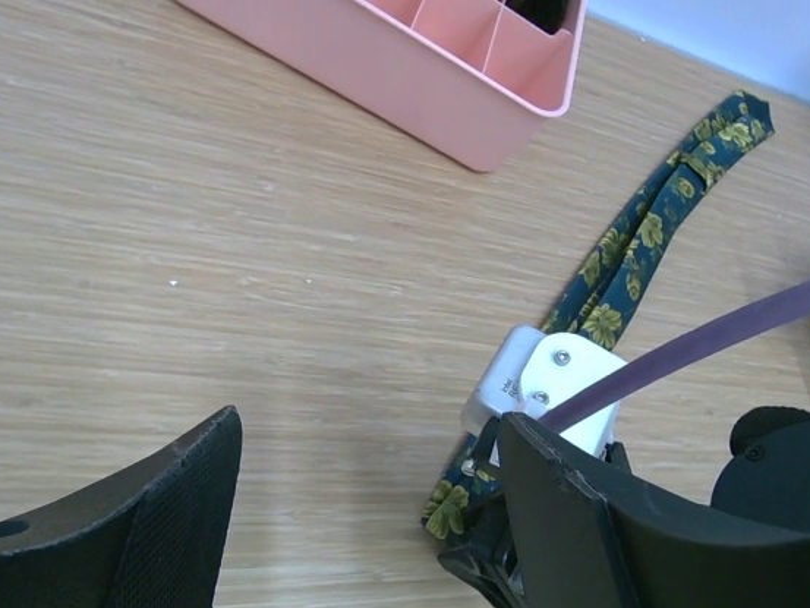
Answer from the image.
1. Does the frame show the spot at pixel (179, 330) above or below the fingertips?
Above
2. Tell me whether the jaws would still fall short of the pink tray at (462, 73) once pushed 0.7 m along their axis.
No
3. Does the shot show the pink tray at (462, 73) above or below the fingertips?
Above
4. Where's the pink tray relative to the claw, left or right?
Right
